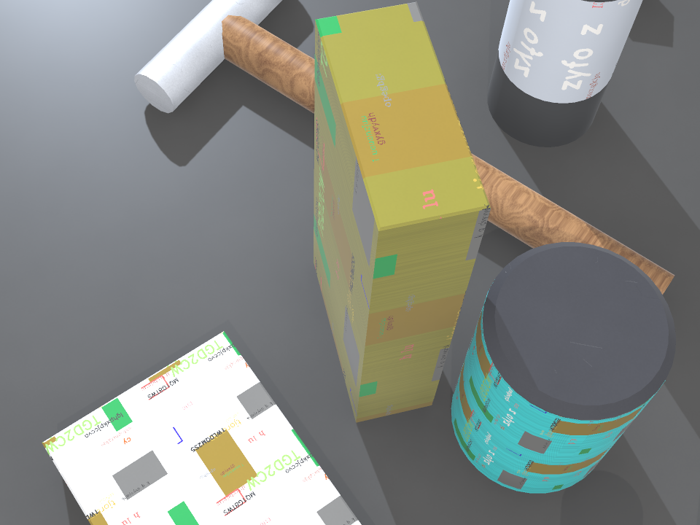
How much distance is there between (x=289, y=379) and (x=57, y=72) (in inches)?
8.71

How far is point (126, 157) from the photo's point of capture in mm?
558

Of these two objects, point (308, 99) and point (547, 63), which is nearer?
point (547, 63)

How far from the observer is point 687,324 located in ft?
1.720

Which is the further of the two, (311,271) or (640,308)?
(311,271)

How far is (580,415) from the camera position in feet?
1.271

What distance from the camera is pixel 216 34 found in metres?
0.567

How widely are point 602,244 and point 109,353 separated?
243mm

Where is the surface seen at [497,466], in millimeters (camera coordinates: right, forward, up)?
(64, 461, -89)

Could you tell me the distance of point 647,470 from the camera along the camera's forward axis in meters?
0.489

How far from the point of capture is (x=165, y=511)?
0.435m

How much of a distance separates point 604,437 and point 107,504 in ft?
0.665

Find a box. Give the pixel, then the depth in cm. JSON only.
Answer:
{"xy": [390, 205], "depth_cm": 33.5}

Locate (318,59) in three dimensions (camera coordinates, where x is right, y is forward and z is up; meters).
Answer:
(-0.011, 0.381, 0.073)

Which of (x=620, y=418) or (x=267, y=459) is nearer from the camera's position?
(x=620, y=418)

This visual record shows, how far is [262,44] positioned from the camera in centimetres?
56.3

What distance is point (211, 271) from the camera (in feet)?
1.736

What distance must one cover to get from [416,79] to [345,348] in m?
0.156
